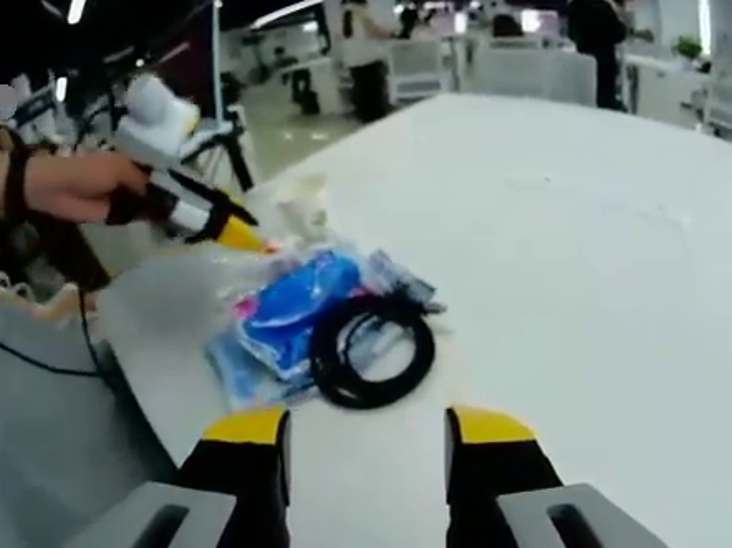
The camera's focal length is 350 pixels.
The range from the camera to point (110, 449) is 25.0cm.
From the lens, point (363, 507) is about 19.8cm away.
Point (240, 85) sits 423.4cm from the camera.
